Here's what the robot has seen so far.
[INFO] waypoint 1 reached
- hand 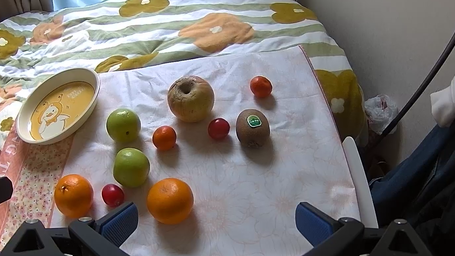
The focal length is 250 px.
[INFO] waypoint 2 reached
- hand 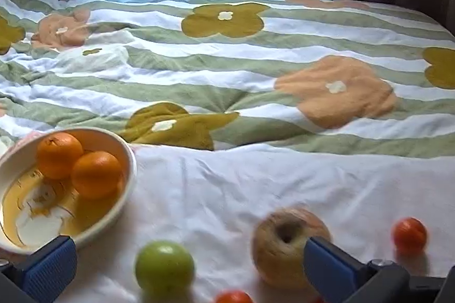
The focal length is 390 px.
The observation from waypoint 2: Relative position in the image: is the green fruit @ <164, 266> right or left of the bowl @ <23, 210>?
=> right
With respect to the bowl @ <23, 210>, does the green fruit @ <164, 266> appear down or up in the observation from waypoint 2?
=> down
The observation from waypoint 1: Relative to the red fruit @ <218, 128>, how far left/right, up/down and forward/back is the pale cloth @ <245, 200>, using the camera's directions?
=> right 3.4 cm, down 9.9 cm, back 4.3 cm
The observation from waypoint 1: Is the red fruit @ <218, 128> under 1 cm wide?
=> no
